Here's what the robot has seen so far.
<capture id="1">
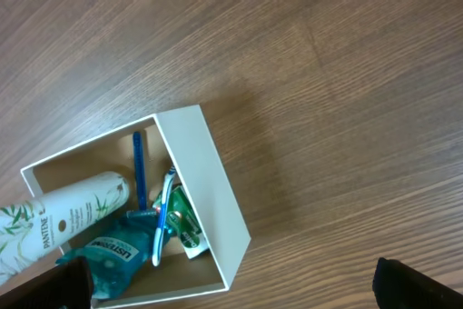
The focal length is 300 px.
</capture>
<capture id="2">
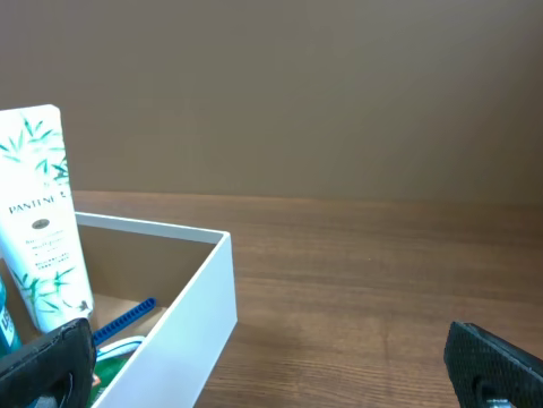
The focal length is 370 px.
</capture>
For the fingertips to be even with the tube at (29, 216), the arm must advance 7 inches.
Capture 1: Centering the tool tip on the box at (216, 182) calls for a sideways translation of 1 inch left.
